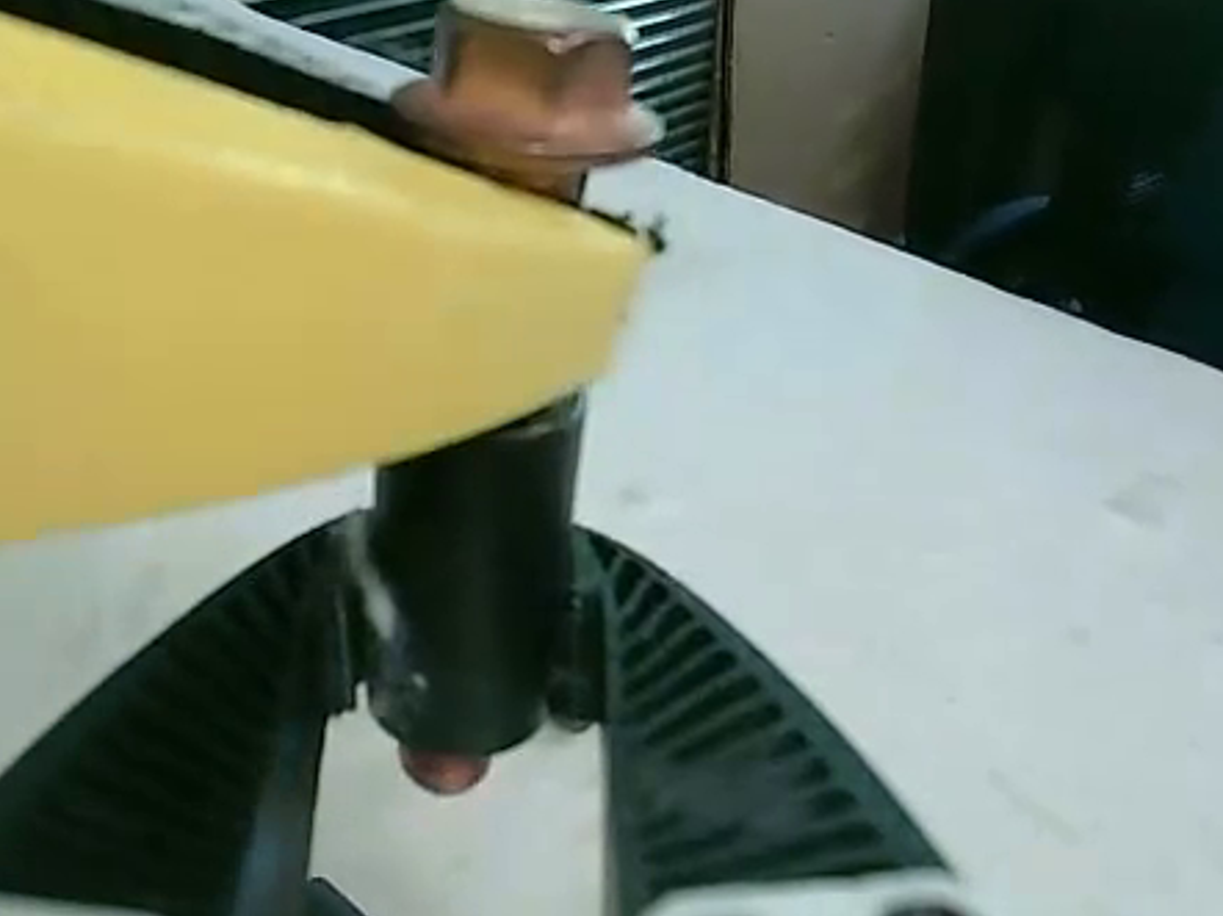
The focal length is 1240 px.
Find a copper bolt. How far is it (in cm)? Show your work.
Pixel: (524, 98)
Endpoints: (504, 177), (571, 1)
Size in pixels = √((571 - 504)² + (177 - 1)²) = 188 px
Physical size ≈ 1.6 cm
Depth = focal length × physical size / size in pixels = 1240 × 1.6 / 188 = 10.6 cm
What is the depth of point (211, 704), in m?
0.103
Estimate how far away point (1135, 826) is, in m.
0.258
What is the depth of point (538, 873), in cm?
24.1
